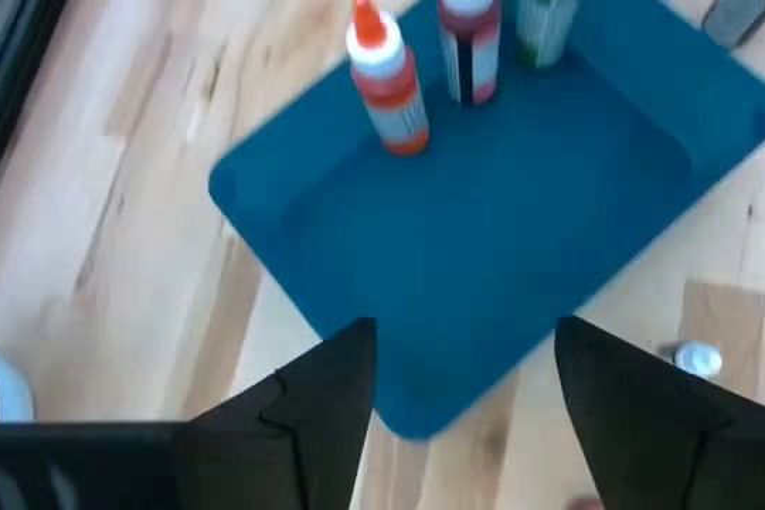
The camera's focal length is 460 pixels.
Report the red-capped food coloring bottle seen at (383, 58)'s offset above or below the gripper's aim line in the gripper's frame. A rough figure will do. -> The gripper's vertical error to the red-capped food coloring bottle seen at (383, 58), expressed in its own frame, is 7 centimeters up.
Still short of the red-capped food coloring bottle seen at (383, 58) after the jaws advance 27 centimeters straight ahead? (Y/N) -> N.
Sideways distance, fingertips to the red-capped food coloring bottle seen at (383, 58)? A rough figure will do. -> 3 centimeters to the left to line up with the red-capped food coloring bottle seen at (383, 58).
